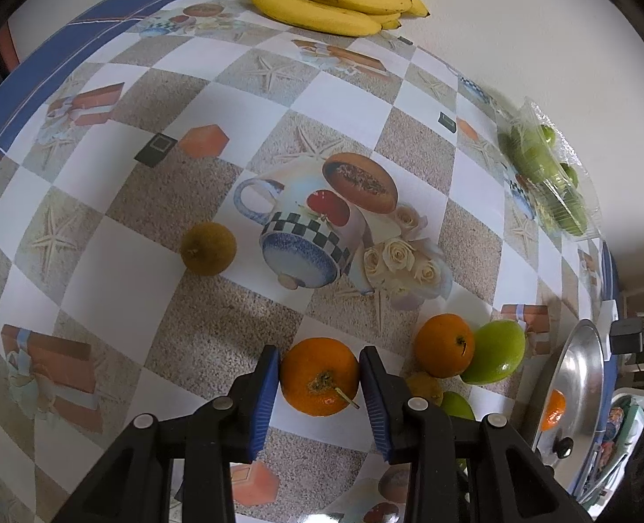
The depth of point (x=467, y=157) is 0.212 m.
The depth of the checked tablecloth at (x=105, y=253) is 0.116 m.
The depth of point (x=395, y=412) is 0.073 m.
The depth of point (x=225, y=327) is 0.127 m.
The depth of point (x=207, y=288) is 0.129 m.
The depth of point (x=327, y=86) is 0.187 m.
